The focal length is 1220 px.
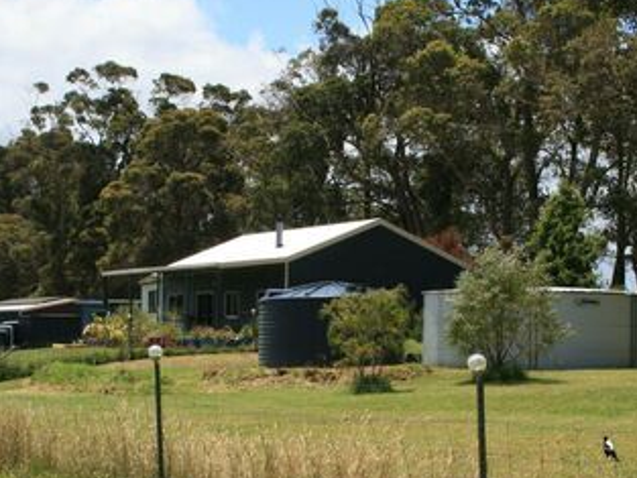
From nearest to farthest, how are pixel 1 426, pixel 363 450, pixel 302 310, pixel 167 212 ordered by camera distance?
pixel 363 450
pixel 1 426
pixel 302 310
pixel 167 212

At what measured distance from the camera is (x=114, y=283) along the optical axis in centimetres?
7763

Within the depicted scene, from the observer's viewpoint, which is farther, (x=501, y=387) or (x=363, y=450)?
(x=501, y=387)

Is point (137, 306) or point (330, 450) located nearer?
point (330, 450)

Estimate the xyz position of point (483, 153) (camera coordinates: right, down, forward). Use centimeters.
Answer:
(752, -389, 5577)

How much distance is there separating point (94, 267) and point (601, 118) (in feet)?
138

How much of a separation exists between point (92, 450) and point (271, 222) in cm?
5013

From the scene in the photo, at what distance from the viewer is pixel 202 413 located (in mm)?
21123

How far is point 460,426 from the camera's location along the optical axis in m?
17.5

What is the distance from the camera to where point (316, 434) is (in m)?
12.8

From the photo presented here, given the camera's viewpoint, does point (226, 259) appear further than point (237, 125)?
No

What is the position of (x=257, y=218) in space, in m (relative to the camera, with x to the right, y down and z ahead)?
(-3.15, -1.05, 63.48)

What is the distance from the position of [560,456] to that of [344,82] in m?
49.4

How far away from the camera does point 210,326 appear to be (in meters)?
50.2

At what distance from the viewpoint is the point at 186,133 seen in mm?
71639

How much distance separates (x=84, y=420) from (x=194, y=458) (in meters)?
3.98

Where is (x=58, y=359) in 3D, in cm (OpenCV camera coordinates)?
(-810, 374, 3826)

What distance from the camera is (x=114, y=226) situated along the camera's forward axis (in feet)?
237

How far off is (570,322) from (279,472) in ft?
74.9

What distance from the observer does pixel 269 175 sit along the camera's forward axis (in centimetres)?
6237

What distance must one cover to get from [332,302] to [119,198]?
41890 mm

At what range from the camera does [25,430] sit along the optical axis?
13.7 m

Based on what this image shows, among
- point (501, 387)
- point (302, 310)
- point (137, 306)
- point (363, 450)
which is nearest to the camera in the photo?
point (363, 450)
